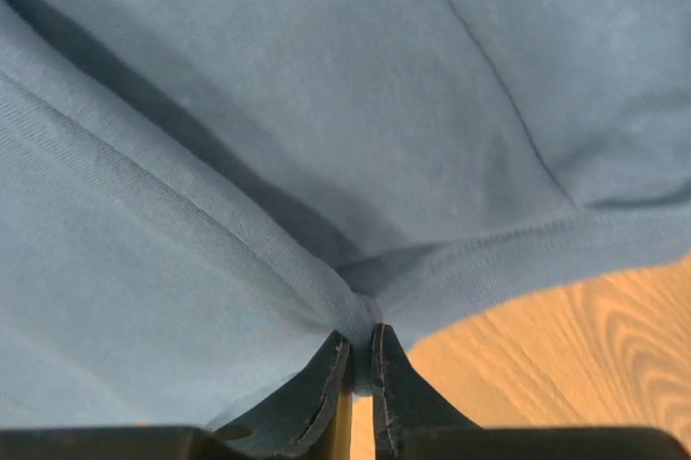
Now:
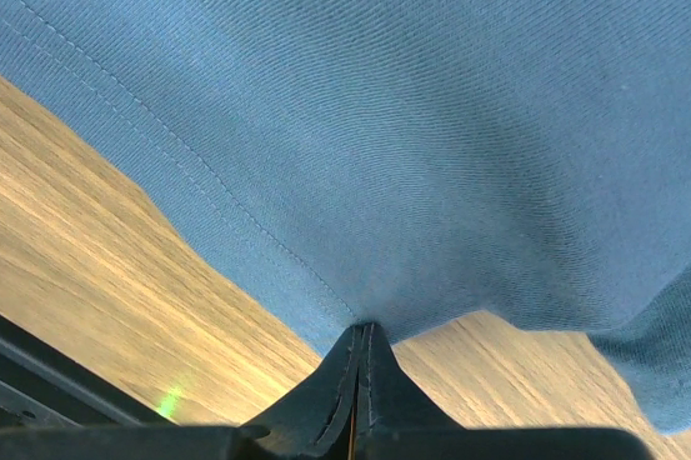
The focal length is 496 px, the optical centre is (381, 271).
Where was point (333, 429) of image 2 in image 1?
on the gripper
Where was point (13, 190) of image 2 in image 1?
out of view
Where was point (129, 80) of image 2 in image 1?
out of view
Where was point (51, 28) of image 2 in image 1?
out of view
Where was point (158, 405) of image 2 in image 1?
out of view
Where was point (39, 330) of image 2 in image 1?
out of view
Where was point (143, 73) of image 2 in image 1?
out of view
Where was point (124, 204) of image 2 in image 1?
out of view
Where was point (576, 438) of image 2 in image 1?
on the gripper
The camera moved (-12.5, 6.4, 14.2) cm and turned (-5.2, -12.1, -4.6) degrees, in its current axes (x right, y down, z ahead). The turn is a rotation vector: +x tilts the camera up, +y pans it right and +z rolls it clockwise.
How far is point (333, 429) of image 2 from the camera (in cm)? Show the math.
In image 1: it moves with the camera, so can't triangulate
Estimated depth ≈ 7.5 cm
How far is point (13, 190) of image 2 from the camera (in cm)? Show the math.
In image 1: out of view, so can't triangulate
Estimated depth ≈ 13.9 cm
